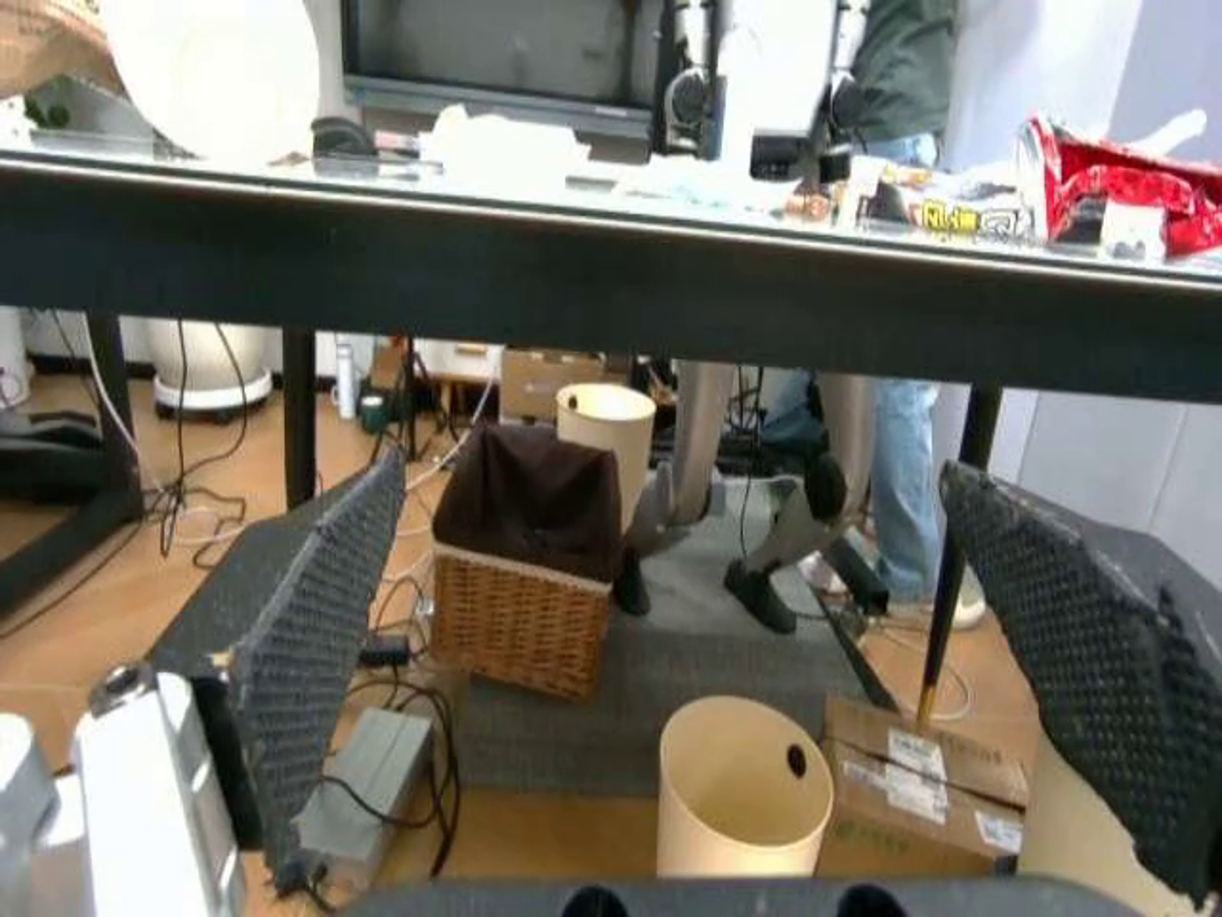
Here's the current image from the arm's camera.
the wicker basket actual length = 0.295 m
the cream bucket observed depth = 0.919 m
